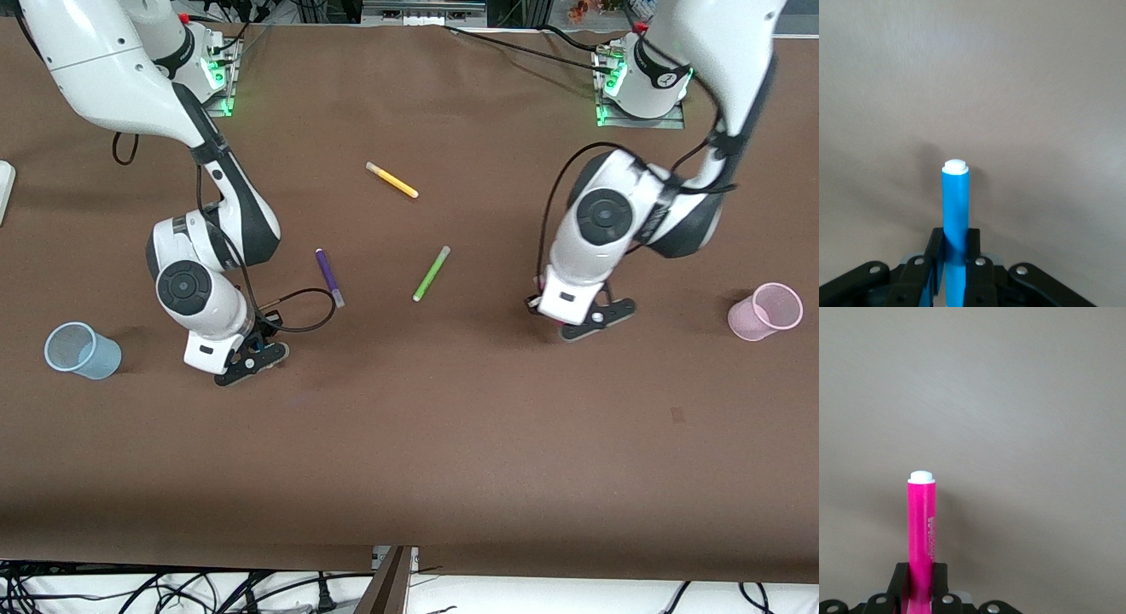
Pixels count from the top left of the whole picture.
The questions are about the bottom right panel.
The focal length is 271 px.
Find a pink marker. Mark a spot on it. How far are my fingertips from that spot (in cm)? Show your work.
Where the fingertips would meet: at (920, 579), depth ≈ 16.4 cm
Pink marker: at (920, 524), depth ≈ 14.2 cm
Forward = object depth - fingertip depth = 14.2 - 16.4 = -2.2 cm
Right of the fingertips ≈ 0.1 cm
Down from the fingertips ≈ -3.8 cm
Distance = √(forward² + right² + down²) = √((-2.2)² + 0.1² + (-3.8)²) = 4.4 cm
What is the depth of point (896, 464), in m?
0.25
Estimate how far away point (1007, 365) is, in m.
0.23
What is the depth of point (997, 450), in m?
0.24
